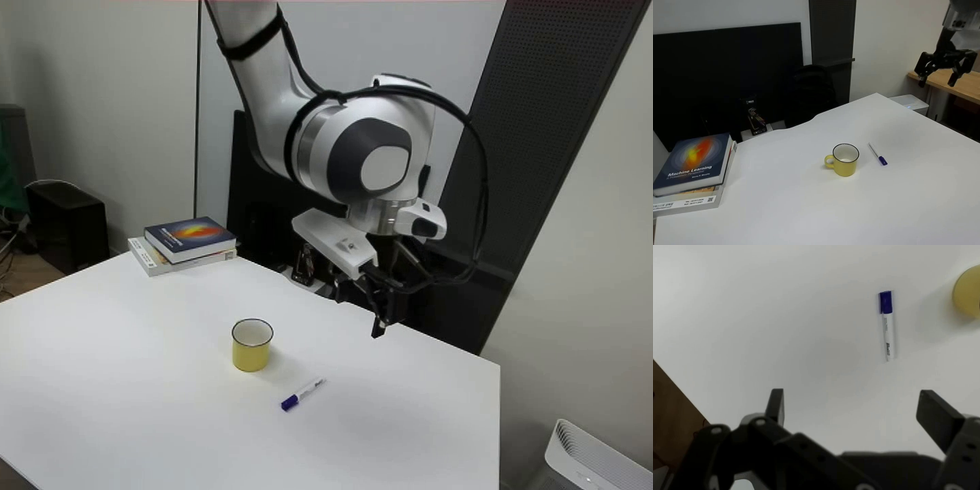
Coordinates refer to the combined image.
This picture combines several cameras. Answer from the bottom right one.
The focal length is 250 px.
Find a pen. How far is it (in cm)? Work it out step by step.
Location: (888, 326)
Endpoints: (885, 291), (890, 359)
Span in pixels = √((890 - 885)² + (359 - 291)²) = 68 px
True span ≈ 12.8 cm
Depth = focal length · true span / span in pixels = 250 · 12.8 / 68 = 47.1 cm
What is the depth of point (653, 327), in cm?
46.4
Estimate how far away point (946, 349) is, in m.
0.49
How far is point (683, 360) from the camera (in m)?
0.49
